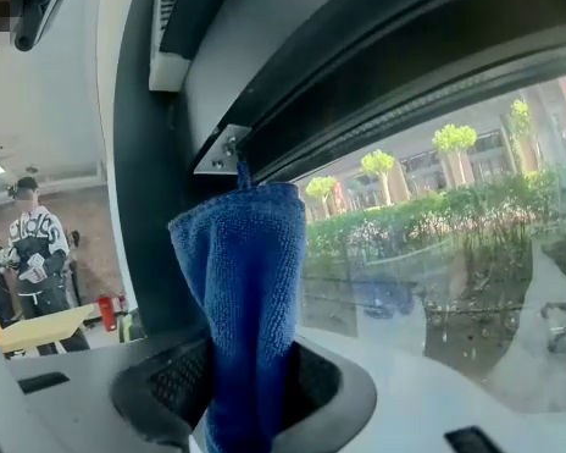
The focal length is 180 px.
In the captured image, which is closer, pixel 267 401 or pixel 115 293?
pixel 267 401

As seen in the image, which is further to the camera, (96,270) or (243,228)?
(96,270)

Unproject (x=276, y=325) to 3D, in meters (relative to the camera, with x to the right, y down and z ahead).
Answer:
(-0.002, 0.044, 0.075)

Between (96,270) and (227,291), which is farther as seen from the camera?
(96,270)

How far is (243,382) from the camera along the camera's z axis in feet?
0.228

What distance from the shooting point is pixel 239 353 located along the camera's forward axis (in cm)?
7.2

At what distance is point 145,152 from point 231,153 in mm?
74

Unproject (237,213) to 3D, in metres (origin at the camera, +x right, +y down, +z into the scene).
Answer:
(-0.021, -0.006, 0.082)

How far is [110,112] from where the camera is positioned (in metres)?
1.321

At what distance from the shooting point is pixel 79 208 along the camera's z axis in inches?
86.77

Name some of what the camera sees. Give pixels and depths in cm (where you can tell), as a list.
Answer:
- clear window glass (442, 233)
- blue terry microfibre cloth (244, 282): 7.8 cm

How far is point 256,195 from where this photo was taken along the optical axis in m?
0.086

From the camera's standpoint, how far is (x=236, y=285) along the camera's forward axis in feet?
0.251

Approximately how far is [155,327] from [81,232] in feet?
13.504

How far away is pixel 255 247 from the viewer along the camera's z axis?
3.19 inches

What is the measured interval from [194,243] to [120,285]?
3.861 metres

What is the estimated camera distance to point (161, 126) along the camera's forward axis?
4.86 inches

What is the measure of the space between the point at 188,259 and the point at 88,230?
4.129 m
